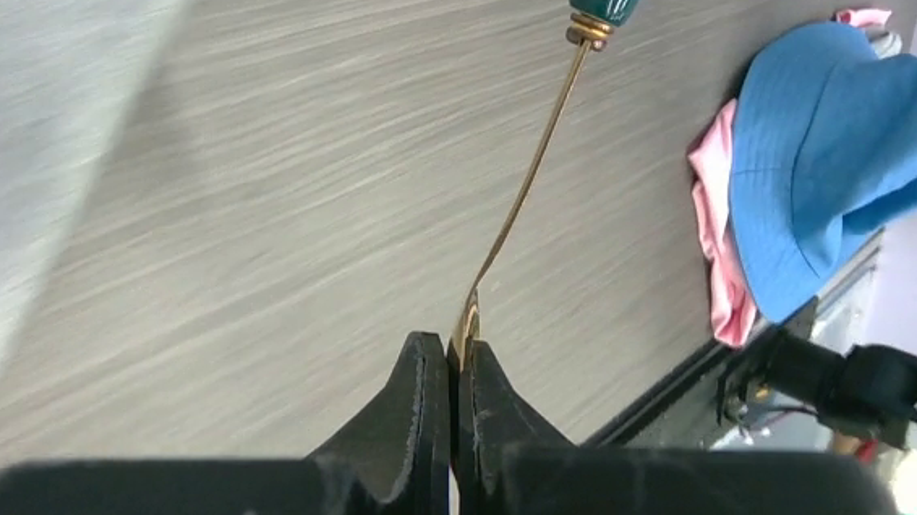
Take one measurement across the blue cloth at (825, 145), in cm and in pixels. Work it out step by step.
Real span ~ 15.9 cm
Opposite edges: (758, 54), (884, 223)
Span in the image = sqrt((884 - 758)**2 + (223 - 54)**2) = 211 px
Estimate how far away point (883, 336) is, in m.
0.896
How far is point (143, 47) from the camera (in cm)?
20.6
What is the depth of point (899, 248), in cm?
84.0
